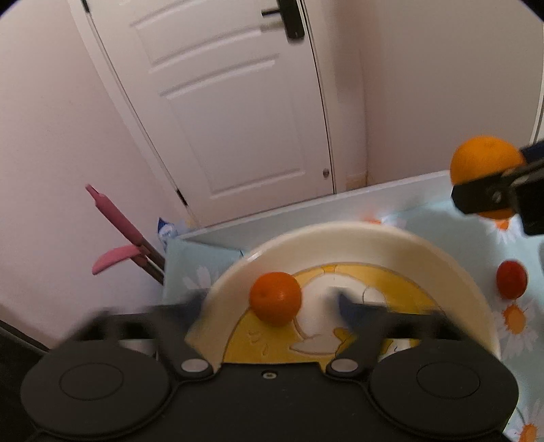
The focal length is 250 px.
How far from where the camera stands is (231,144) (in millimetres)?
1073

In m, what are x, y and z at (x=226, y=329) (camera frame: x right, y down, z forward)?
(-0.032, 0.069, 0.175)

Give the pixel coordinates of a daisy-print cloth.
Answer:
(517, 316)

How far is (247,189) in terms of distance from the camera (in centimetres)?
127.5

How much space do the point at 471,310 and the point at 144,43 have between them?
3.729ft

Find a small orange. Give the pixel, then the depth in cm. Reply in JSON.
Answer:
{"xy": [275, 299], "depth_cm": 16.2}

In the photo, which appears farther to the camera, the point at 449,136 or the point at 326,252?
the point at 449,136

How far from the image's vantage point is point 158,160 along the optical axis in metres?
1.067

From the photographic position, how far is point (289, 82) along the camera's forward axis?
88.6 centimetres

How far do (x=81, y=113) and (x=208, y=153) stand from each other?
0.604 m

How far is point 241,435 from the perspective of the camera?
3.9 centimetres

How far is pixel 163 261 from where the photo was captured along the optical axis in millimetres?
401

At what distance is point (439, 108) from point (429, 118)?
0.067m

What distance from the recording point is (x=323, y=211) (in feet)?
0.681

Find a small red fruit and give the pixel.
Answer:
(511,278)

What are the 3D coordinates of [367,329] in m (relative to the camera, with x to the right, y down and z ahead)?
(0.034, 0.033, 0.079)

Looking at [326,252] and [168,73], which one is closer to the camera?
[326,252]

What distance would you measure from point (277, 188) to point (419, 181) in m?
1.119

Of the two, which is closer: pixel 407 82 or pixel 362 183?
pixel 407 82

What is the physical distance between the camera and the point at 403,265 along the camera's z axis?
0.170 metres
